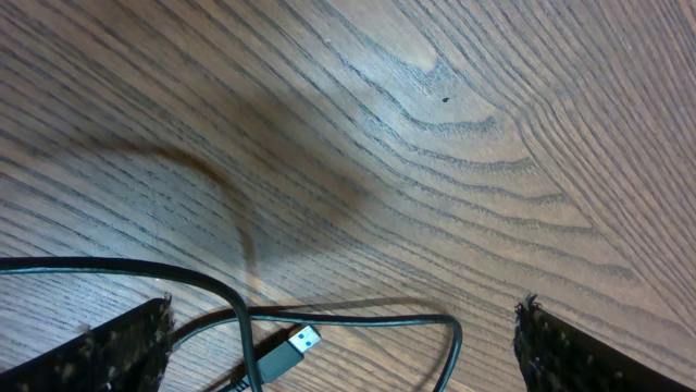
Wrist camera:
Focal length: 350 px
Which is closer: the spot at 44,101, the spot at 78,355?
The spot at 78,355
Distance of the spot at 286,362 from camera < 10 inches? Yes or no?
Yes
Are the camera and the spot at 676,320 separated by more than 20 inches? Yes or no?
No
Please determine whether the spot at 463,106 is closer to the camera than the spot at 502,307. Yes or no?
Yes
If I'm looking through this camera, how far away is the spot at 132,249? Measure in inches.
Approximately 5.7 inches
